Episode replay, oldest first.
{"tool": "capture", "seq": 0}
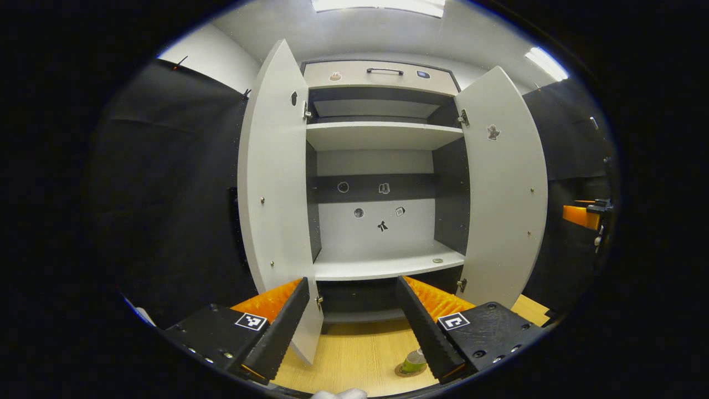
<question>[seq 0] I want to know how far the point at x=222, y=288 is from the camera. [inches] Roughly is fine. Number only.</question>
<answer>26</answer>
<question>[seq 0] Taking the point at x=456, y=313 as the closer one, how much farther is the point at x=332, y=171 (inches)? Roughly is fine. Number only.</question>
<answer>23</answer>
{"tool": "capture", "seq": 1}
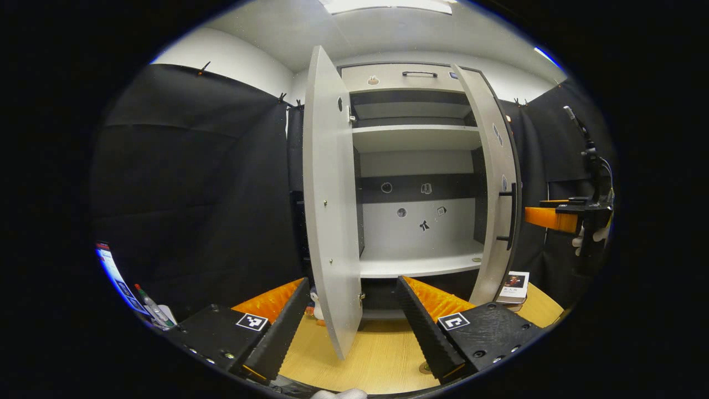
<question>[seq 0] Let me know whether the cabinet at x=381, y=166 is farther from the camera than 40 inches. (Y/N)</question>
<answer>N</answer>
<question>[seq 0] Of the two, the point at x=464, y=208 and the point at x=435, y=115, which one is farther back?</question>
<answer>point at x=435, y=115</answer>
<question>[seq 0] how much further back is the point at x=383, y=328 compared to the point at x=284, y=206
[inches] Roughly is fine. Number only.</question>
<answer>9</answer>
